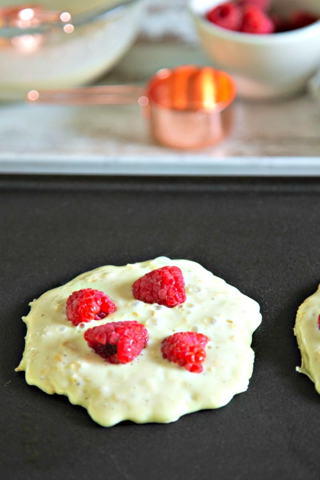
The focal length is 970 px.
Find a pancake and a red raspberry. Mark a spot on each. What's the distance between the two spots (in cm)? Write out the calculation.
Pancake: at (148, 369), depth ≈ 42.3 cm
Red raspberry: at (117, 341), depth ≈ 42.1 cm
Difference across the image ≈ 1.8 cm
Depth difference = 42.3 − 42.1 = 0.2 cm
Straight-line distance = √(difference across the image² + depth difference²) = √(1.8² + 0.2²) = 1.8 cm
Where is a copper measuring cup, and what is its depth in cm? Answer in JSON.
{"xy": [166, 104], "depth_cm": 59.4}
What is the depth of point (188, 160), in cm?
54.0
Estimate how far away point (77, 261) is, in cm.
49.4
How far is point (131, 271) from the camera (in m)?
0.476
